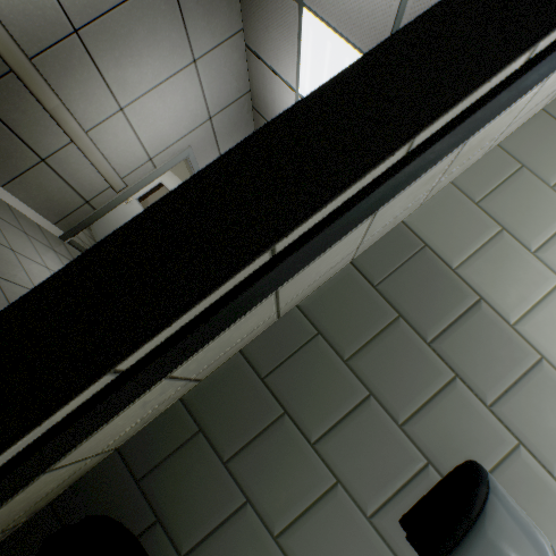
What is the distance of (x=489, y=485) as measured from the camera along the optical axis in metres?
1.00

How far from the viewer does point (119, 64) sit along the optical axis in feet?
11.5

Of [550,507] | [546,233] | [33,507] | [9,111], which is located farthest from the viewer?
[9,111]

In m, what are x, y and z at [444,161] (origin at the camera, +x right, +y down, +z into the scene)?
(0.46, -0.32, 1.03)

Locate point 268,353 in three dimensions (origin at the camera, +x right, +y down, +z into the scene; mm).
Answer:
(-37, 255, 1227)

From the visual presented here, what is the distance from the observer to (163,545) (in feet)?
3.50

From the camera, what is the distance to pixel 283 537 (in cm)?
107

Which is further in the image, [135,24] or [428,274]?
[135,24]

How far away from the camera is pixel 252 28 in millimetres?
4025

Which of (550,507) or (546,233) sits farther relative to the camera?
(546,233)

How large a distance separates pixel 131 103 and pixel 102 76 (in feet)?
1.52

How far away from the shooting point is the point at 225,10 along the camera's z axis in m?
3.87

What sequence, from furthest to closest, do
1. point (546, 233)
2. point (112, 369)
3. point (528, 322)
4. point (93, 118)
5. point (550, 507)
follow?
point (93, 118), point (546, 233), point (528, 322), point (550, 507), point (112, 369)

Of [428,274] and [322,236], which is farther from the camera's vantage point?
[428,274]

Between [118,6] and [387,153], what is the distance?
3650 mm

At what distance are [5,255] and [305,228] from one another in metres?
3.19

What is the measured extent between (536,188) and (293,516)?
1406mm

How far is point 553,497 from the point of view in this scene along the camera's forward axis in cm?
110

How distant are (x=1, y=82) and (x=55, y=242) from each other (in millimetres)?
1951

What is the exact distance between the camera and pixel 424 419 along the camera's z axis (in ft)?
3.81

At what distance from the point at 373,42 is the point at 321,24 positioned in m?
0.60

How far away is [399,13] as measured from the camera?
8.26ft

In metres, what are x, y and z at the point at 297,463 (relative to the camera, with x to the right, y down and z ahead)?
(0.06, 0.57, 1.13)
